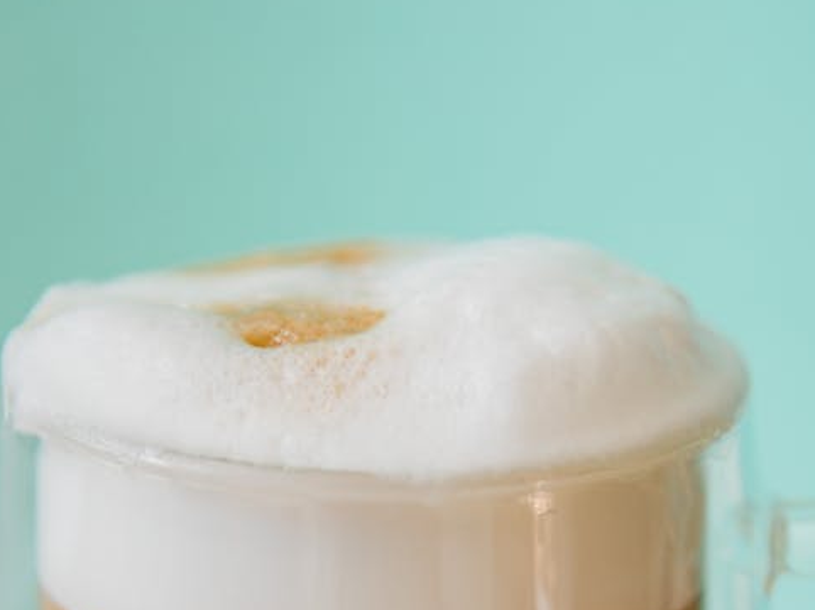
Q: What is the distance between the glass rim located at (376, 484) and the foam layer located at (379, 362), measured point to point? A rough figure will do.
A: 18 millimetres
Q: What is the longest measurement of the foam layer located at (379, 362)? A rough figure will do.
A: 83 millimetres
